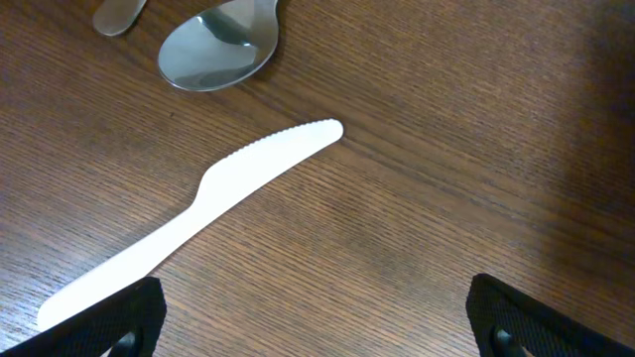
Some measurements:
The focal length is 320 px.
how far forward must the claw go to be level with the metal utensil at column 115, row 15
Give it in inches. 4.6 in
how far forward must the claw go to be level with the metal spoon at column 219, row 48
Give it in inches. 4.0 in
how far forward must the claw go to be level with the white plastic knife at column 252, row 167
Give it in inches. 3.0 in
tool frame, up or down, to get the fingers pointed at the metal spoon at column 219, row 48 up
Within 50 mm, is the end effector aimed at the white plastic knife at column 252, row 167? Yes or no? yes
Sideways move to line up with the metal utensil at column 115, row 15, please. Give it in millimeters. left 105 mm
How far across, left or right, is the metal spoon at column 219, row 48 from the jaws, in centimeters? left 4.9 cm
